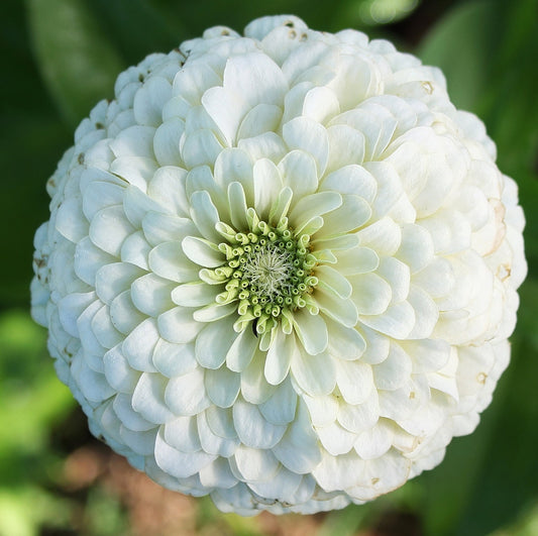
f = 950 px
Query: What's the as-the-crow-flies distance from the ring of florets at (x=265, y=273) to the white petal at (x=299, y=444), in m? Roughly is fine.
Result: Taking depth into account, the ring of florets at (x=265, y=273) and the white petal at (x=299, y=444) are 0.03 m apart.
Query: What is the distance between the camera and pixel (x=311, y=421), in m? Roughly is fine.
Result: Measured from the camera, pixel (x=311, y=421) is 0.18 m away.
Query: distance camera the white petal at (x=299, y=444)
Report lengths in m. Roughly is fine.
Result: Relative to the camera, the white petal at (x=299, y=444) sits at a depth of 0.18 m.
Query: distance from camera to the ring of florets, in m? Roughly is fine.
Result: The ring of florets appears at a camera distance of 0.18 m.
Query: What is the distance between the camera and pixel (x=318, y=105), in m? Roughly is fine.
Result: From the lens, pixel (x=318, y=105) is about 0.18 m away.
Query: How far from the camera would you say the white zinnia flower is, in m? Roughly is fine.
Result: The z-distance from the camera to the white zinnia flower is 0.18 m.
